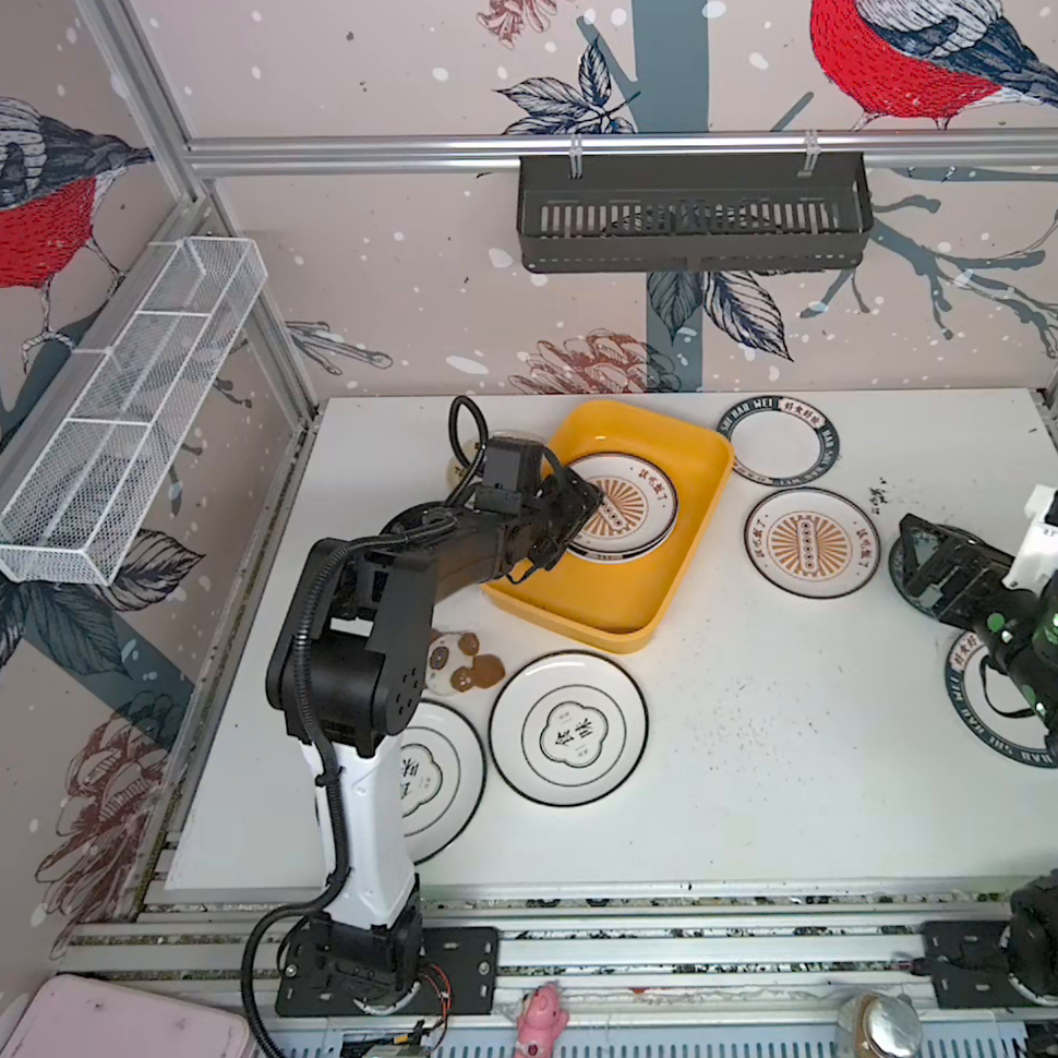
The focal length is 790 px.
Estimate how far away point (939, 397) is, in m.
1.229
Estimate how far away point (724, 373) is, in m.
1.244
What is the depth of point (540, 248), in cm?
92.1
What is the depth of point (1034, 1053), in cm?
70.2
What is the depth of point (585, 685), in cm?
92.6
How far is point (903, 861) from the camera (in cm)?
81.5
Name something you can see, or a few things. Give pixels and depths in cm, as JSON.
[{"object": "white flower plate black rim", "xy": [568, 726], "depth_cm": 89.3}, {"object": "white wire mesh shelf", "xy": [104, 469], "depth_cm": 74.5}, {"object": "black hanging wire basket", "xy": [700, 213], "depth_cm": 106.4}, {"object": "pink small figurine", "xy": [543, 1013], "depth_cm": 69.5}]
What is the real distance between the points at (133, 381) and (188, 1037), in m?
0.615
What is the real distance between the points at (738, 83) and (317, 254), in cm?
59.3
